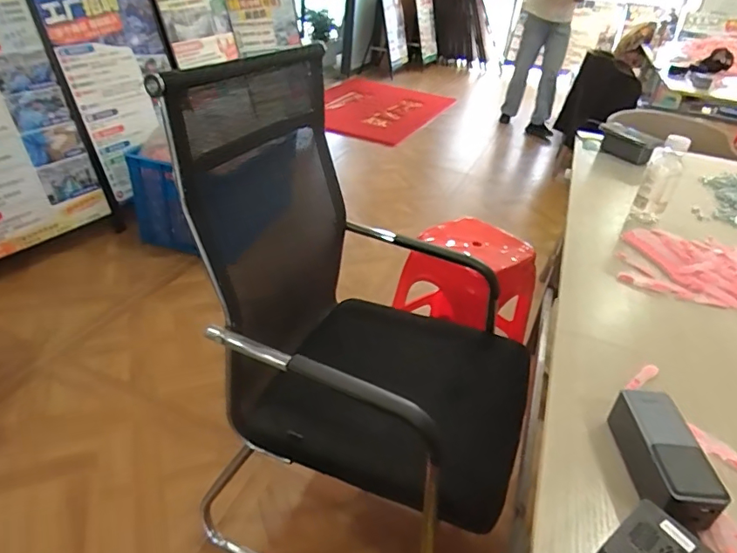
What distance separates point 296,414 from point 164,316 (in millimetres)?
996

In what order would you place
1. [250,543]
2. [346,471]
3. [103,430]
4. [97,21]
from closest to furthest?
1. [346,471]
2. [250,543]
3. [103,430]
4. [97,21]

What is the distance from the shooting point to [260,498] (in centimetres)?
122.6

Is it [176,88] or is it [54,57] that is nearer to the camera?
[176,88]

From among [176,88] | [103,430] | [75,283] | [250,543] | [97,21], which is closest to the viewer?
[176,88]

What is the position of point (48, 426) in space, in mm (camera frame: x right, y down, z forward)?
(-891, 416, 1381)

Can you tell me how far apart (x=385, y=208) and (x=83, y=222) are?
1318 mm

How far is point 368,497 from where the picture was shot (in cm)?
126.2

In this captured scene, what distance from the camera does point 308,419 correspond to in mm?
874

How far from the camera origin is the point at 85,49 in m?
2.035

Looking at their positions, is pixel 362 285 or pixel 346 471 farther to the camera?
pixel 362 285

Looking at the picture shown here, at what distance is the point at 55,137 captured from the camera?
6.260 ft

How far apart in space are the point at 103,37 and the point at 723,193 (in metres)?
2.325

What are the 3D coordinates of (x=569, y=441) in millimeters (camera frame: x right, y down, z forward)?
(219, 179, 539)

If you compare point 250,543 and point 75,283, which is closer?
point 250,543

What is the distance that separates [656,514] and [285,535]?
3.021 feet

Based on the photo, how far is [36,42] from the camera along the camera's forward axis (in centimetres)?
187.1

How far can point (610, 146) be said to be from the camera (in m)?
1.333

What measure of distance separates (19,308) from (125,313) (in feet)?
1.179

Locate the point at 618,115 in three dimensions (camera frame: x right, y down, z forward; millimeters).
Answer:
(807, -518, 1600)

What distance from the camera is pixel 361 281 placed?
86.10 inches

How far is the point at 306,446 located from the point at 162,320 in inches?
39.87

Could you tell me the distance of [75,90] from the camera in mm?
2017
